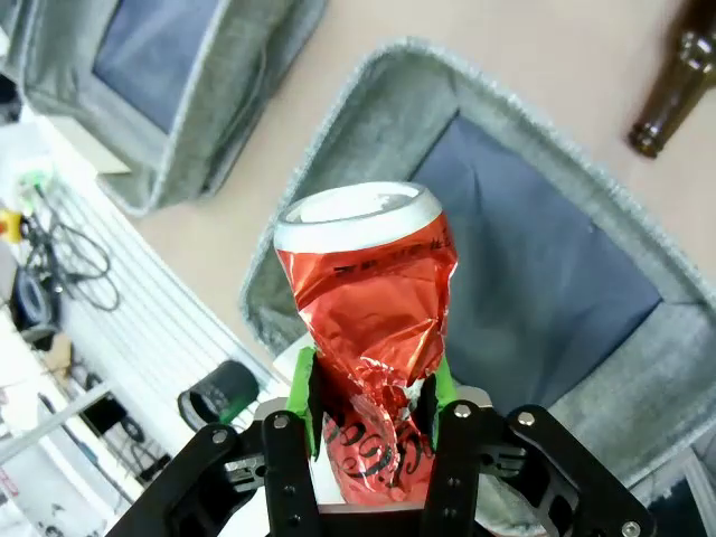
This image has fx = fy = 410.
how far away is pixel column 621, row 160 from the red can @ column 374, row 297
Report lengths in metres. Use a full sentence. The distance separating the red can @ column 374, row 297 and pixel column 621, row 160 is roughly 0.233 metres.
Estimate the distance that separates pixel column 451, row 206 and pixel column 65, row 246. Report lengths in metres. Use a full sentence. Between pixel column 451, row 206 and pixel column 65, row 246, the distance is 0.753 metres.
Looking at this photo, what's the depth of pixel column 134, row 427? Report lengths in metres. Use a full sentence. The photo places pixel column 134, row 427 at a depth of 0.741 metres.
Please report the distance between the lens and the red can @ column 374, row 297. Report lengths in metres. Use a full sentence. From where the picture was taken, the red can @ column 374, row 297 is about 0.118 metres away.
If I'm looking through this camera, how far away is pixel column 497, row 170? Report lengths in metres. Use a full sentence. In camera coordinates, pixel column 497, row 170 has a depth of 0.268 metres.
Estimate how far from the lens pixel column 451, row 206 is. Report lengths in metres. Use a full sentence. Seen from the camera, pixel column 451, row 206 lies at a depth of 0.287 metres.
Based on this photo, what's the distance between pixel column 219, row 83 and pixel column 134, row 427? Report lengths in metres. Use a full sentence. Pixel column 219, row 83 and pixel column 134, row 427 sit about 0.775 metres from each other.
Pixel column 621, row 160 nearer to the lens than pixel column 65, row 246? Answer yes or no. Yes.
